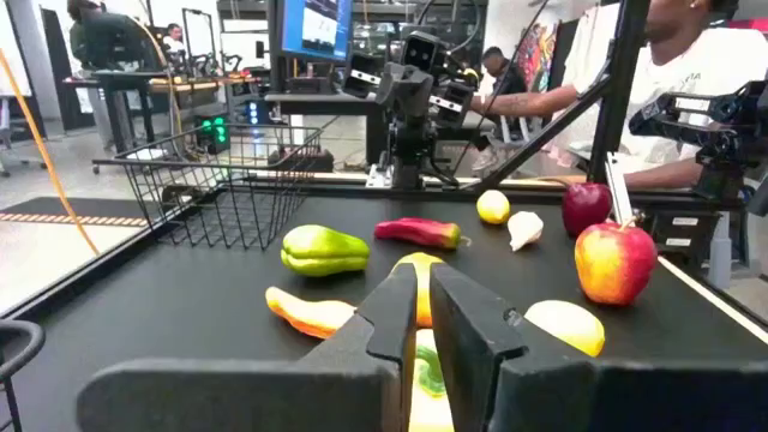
The side-to-side move that centers the gripper on the yellow lemon at (558,317) is 13.2 cm right.
To bring the jaws onto the yellow lemon at (558,317) vertically in the wrist view, the gripper should travel 13.1 cm down.
Moving straight along its axis, the tool tip reaches the level of the red chili after 41.0 cm.
The camera is separated from the yellow lemon at (558,317) by 32.3 cm.
